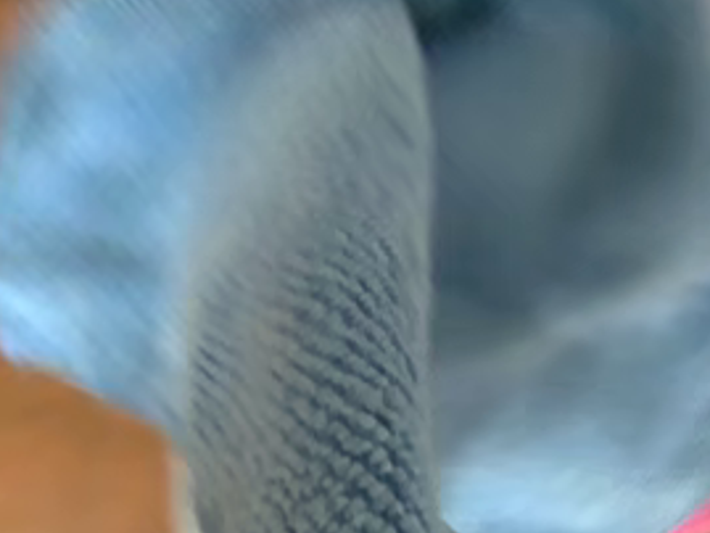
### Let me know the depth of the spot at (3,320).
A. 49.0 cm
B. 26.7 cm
B.

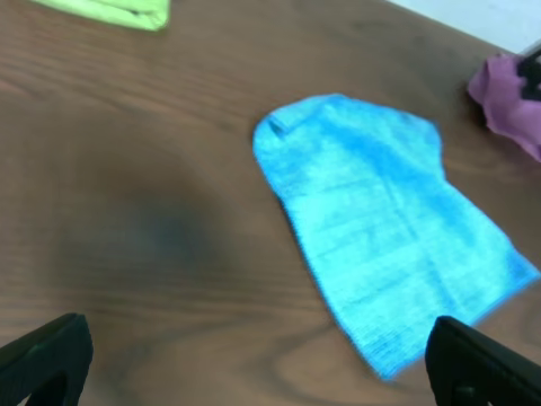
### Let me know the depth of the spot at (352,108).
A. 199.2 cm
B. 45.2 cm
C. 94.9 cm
B.

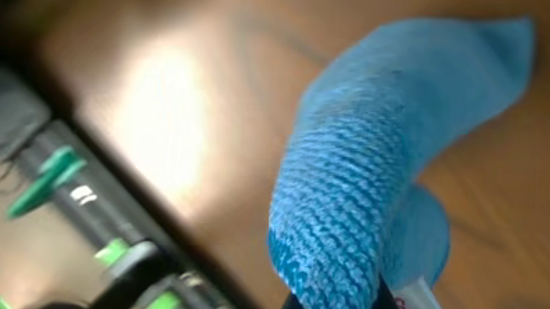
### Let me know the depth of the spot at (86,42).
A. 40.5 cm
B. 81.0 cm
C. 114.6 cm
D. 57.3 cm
A.

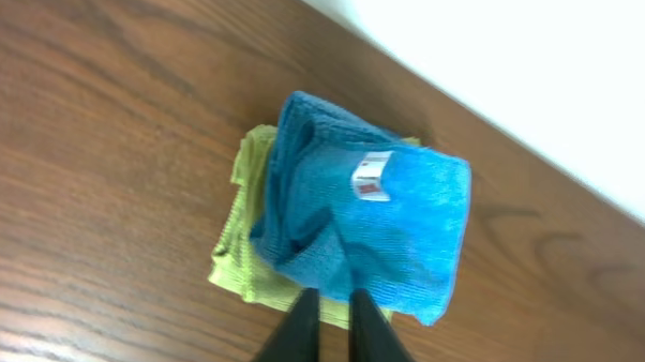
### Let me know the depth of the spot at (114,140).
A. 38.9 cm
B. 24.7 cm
B.

